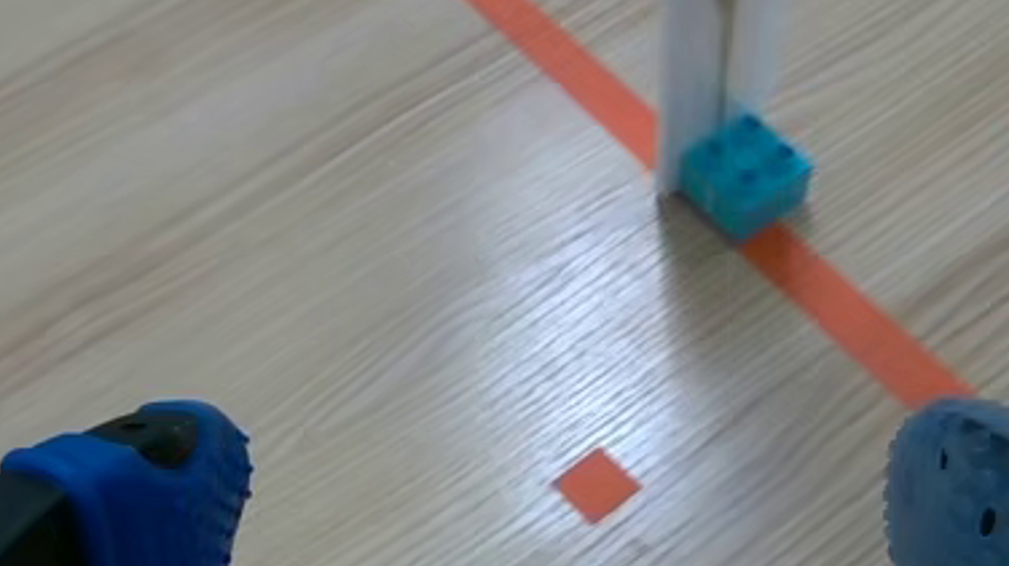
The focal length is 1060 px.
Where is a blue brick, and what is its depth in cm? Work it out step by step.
Pixel: (739, 175)
Endpoints: (706, 140), (785, 213)
Apparent size = sqrt((785 - 706)**2 + (213 - 140)**2) = 108 px
True size ~ 3.7 cm
Depth = focal length * true size / apparent size = 1060 * 3.7 / 108 = 36.3 cm
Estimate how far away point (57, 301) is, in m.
0.393
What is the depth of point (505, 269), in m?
0.372
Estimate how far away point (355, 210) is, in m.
0.395
